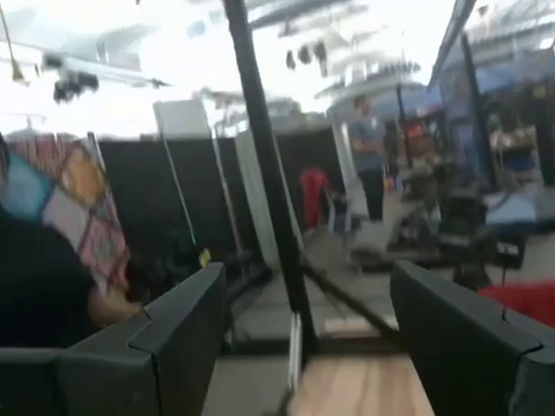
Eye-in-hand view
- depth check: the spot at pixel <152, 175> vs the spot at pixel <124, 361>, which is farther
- The spot at pixel <152, 175>
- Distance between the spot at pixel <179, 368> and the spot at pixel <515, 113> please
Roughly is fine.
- 3.6 m
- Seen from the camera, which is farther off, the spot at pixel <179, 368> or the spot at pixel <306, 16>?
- The spot at pixel <306, 16>
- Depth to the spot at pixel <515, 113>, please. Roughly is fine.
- 3.0 m
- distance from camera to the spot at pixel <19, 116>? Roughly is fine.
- 3.0 m
